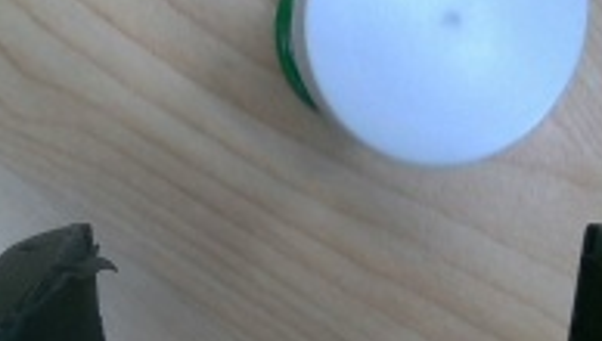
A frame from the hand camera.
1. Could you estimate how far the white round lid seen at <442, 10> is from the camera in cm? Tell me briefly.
It's roughly 9.3 cm from the lens.
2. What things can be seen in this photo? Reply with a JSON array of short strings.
["round white-topped object with a green side", "wood-grain surface", "two dark gripper fingers"]
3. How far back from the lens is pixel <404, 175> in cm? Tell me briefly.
Pixel <404, 175> sits about 15.3 cm away.
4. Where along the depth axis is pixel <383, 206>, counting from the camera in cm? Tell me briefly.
15.4 cm.
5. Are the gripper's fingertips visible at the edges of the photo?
Yes, at both sides.
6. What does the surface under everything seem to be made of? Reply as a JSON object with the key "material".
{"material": "wood or wood-look laminate"}
